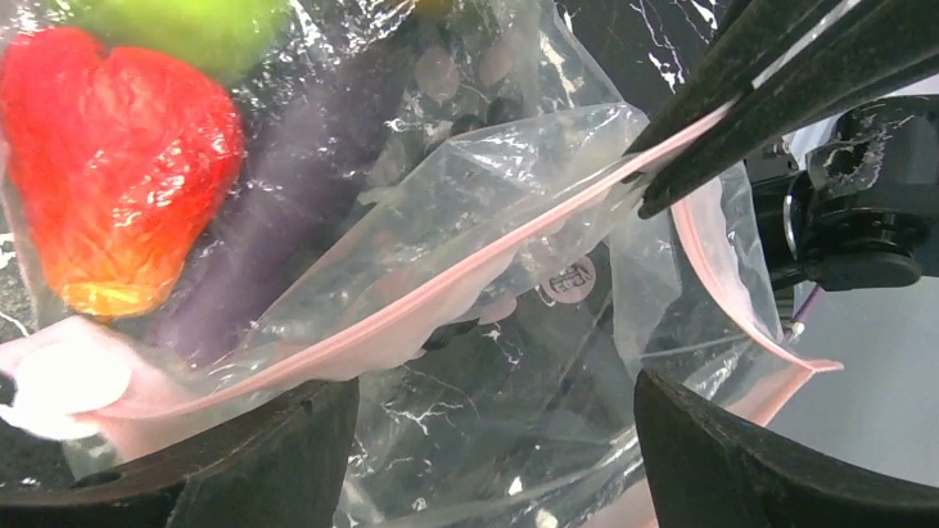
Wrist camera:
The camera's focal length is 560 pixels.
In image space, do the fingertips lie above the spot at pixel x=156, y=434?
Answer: yes
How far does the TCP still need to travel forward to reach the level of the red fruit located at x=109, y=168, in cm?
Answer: roughly 4.0 cm
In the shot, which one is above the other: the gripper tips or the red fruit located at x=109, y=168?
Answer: the red fruit located at x=109, y=168
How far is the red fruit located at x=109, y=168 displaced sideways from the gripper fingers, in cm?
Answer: left by 10.2 cm
